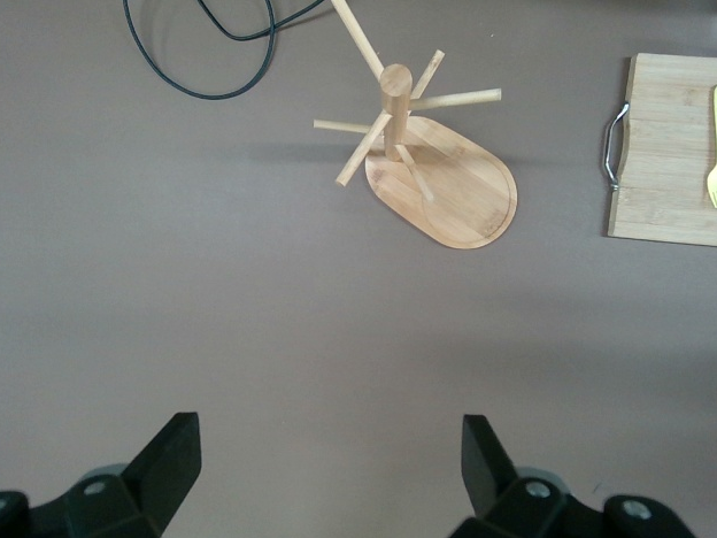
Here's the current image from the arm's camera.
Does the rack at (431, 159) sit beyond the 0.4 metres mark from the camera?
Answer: yes
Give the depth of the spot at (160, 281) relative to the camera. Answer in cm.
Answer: 65.4 centimetres
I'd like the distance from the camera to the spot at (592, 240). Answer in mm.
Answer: 611 millimetres
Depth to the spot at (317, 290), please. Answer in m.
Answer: 0.640 metres
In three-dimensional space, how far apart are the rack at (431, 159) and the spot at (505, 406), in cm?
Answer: 36.4 centimetres
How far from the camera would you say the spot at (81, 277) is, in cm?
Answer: 66.2 centimetres
